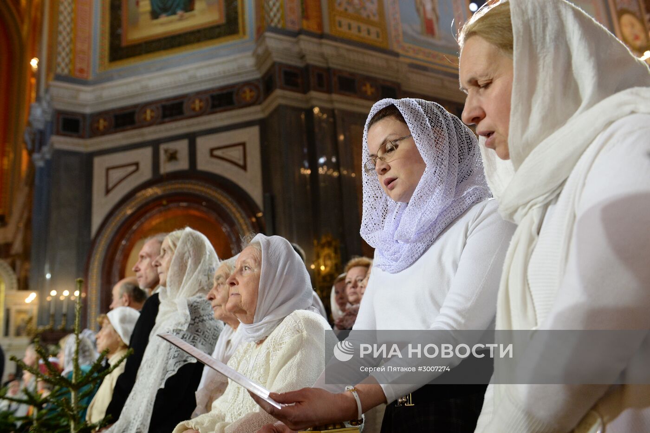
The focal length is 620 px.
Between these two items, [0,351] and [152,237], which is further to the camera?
[0,351]

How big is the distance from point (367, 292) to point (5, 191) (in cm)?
1374

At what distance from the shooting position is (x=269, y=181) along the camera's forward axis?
851 cm

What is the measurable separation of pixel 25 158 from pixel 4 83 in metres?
2.84

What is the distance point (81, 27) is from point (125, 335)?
23.5ft

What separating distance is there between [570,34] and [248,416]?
64.1 inches

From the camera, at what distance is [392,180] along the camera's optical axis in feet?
6.24

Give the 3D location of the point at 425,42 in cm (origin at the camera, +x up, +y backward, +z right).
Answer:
(276, -978, 161)

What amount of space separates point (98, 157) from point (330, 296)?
175 inches

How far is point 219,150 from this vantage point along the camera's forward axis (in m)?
8.91

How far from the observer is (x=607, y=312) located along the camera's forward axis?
96 centimetres

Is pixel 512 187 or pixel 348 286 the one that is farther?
pixel 348 286

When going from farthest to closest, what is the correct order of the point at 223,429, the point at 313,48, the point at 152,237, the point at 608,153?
the point at 313,48 > the point at 152,237 > the point at 223,429 > the point at 608,153

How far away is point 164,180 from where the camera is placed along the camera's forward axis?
355 inches

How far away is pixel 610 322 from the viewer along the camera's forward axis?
0.96m

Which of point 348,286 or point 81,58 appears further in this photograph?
point 81,58

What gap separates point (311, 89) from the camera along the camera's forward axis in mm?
8375

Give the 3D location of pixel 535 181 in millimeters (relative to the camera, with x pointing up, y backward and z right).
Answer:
(64, -1145, 391)

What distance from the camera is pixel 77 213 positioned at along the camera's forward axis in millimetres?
9016

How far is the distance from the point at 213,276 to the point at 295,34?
6.02 metres

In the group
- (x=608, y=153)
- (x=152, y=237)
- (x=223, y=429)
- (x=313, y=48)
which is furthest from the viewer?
(x=313, y=48)

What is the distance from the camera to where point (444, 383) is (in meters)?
1.60

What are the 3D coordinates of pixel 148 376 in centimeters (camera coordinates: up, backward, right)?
(-81, -313, -90)
